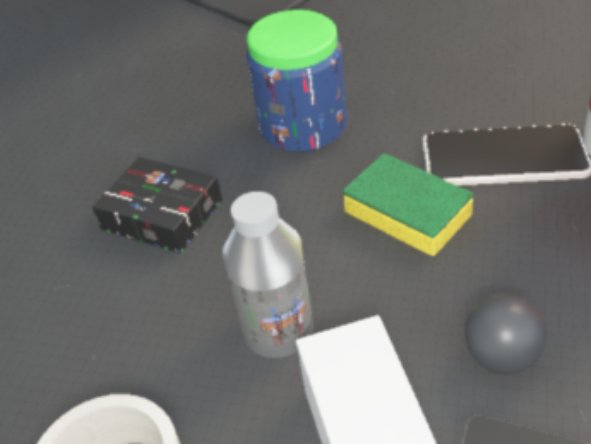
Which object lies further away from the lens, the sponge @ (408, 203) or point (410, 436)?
The sponge @ (408, 203).
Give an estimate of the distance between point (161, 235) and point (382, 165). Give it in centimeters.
Approx. 20.3cm.
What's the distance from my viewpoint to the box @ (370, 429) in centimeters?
Approx. 46.6cm.
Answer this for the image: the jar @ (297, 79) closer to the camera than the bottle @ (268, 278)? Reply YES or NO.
NO.
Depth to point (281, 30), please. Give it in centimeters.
Approx. 71.1cm.
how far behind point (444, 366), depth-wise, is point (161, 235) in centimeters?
Approx. 10.4cm.
